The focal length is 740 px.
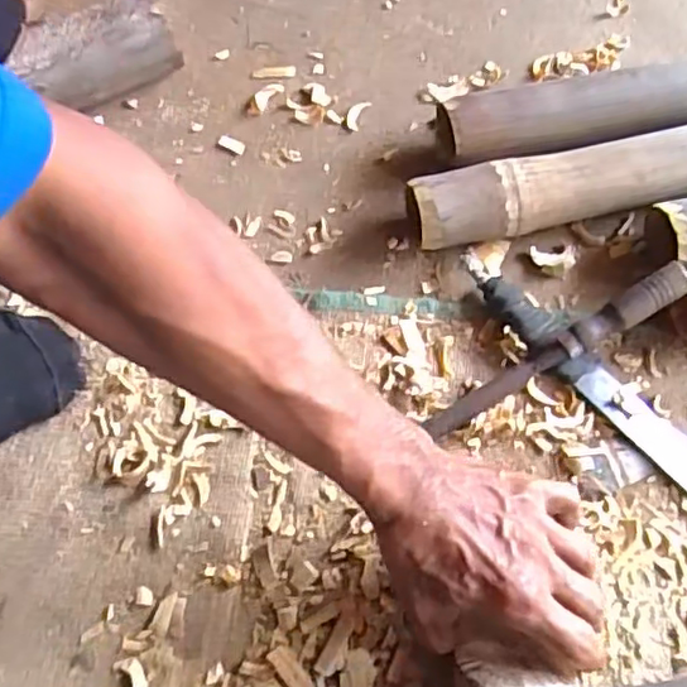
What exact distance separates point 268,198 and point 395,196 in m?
0.11

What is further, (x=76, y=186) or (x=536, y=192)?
(x=536, y=192)

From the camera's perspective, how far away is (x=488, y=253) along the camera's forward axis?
602 millimetres

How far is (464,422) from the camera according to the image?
543 mm

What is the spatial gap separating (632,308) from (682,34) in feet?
1.04

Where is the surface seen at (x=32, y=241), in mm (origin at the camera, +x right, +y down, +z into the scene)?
(-123, -42, 307)

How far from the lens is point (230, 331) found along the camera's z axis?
353 millimetres

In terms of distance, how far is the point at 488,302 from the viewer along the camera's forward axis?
22.52 inches

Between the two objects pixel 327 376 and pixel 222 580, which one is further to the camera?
pixel 222 580

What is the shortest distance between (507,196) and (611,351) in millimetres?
146

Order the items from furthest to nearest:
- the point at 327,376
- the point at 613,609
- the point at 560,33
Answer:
the point at 560,33, the point at 613,609, the point at 327,376

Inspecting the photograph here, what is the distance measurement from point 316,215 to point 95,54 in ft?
0.75

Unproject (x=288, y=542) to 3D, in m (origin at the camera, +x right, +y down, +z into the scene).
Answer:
(-0.035, 0.132, 0.533)

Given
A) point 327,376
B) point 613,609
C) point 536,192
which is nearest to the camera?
point 327,376

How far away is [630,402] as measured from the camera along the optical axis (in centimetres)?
54.7

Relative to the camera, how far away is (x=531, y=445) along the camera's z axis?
1.791ft

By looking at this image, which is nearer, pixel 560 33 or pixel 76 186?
pixel 76 186

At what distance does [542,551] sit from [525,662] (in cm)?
8.0

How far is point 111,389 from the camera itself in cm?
57.0

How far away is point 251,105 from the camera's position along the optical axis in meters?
0.66

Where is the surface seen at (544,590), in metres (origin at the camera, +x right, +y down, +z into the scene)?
(0.113, 0.135, 0.422)

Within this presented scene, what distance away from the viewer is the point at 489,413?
54.4 cm

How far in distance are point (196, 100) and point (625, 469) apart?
0.47m
